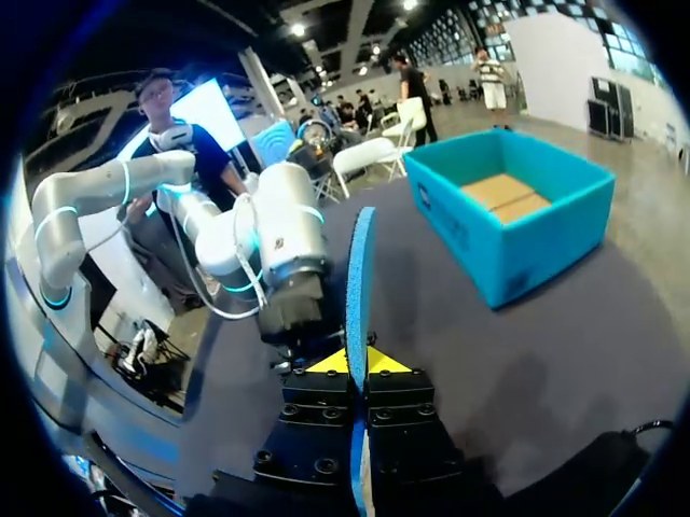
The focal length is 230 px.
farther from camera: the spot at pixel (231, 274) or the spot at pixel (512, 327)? spot at pixel (231, 274)
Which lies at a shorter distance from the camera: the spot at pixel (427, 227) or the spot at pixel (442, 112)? spot at pixel (427, 227)
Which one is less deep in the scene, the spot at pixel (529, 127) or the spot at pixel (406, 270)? spot at pixel (406, 270)
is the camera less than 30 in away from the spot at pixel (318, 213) yes
